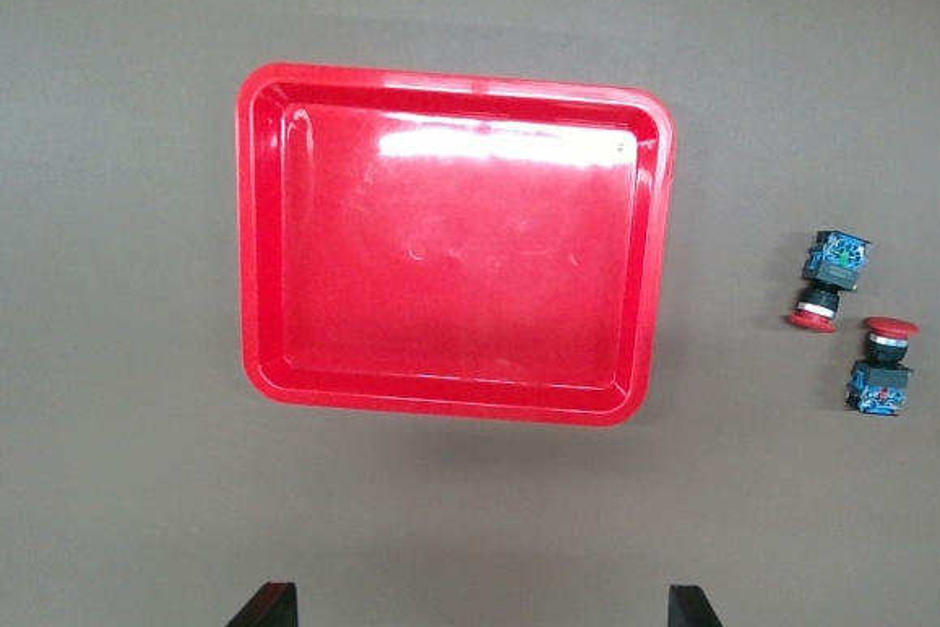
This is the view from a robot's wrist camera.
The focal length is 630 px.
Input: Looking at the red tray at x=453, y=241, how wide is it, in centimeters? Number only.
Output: 33.2
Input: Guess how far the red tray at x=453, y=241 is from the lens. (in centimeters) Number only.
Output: 51.7
